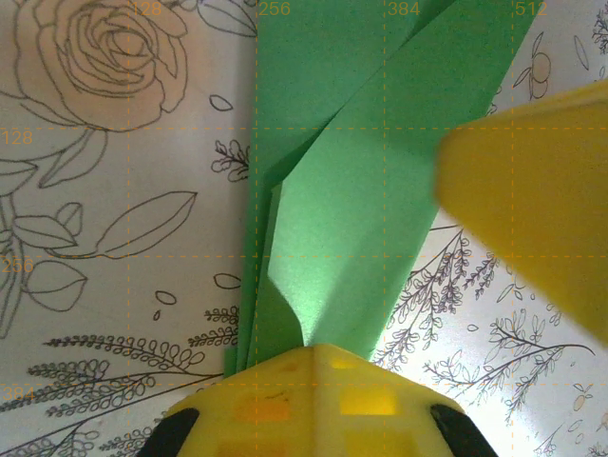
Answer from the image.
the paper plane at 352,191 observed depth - 8.8 cm.
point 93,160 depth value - 6.5 cm.
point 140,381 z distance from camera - 7.6 cm.
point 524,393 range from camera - 14.7 cm.
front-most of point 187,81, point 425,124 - Point 187,81.
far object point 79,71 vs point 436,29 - Point 436,29.
